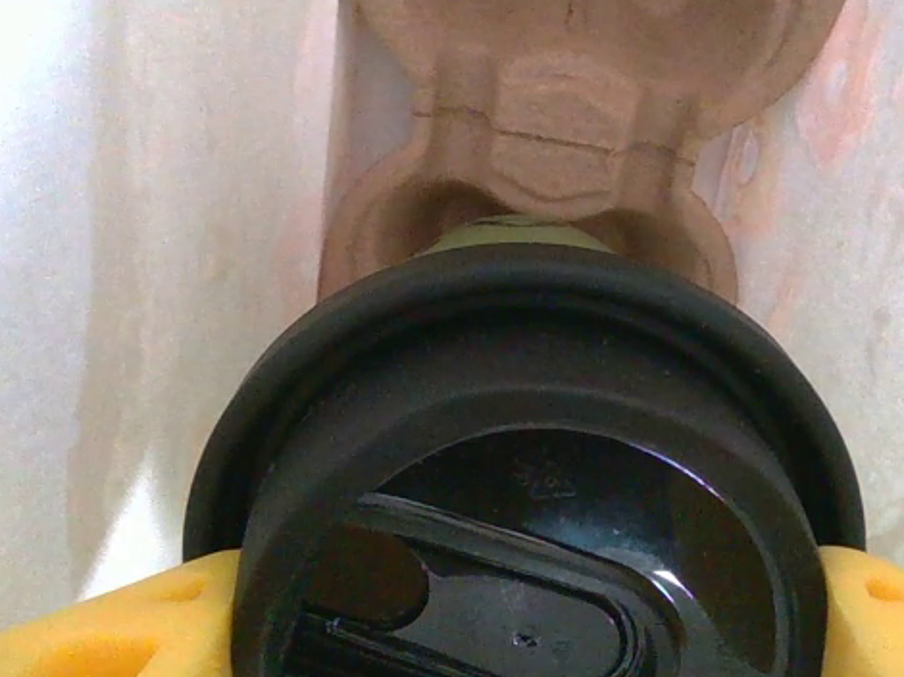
Q: What's the spacing between the jaw tips and the takeout coffee at (x=529, y=506)? Answer in a sentence.
A: The takeout coffee at (x=529, y=506) is located 2.1 centimeters from the end effector's fingertips.
